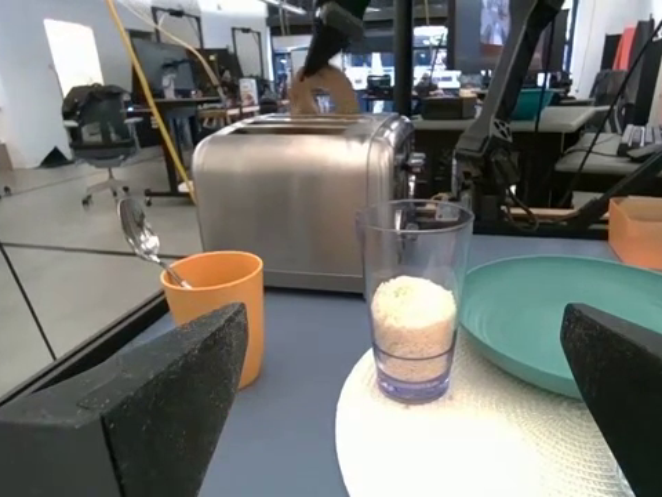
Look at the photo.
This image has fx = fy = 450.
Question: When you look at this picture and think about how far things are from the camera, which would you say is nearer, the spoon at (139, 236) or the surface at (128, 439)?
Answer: The surface at (128, 439)

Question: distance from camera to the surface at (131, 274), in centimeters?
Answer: ~289.0 cm

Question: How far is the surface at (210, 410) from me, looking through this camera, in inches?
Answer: ~3.5 in

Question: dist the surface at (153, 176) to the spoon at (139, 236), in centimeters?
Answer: ~510.2 cm

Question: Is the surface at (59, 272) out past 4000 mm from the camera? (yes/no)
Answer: No

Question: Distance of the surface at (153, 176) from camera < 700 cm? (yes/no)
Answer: Yes

